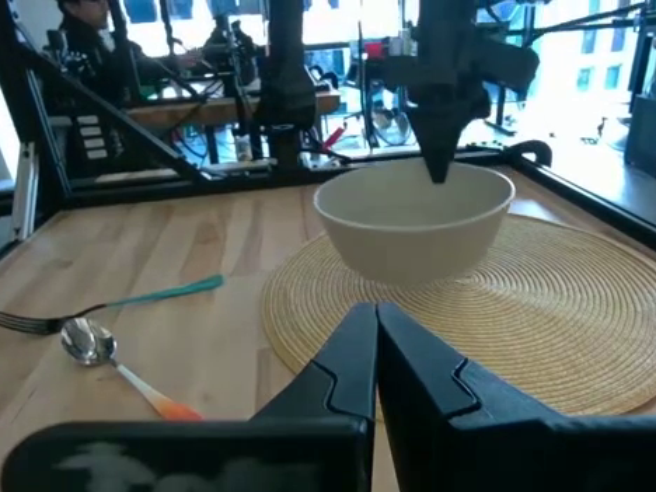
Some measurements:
Swiping the spoon @ [87, 341] away from the gripper: right or left, from the camera's view? Format: JSON
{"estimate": "left"}
If we cropped this photo down to only its right half, would the fork @ [25, 324] still be in it? Format: JSON
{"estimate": "no"}
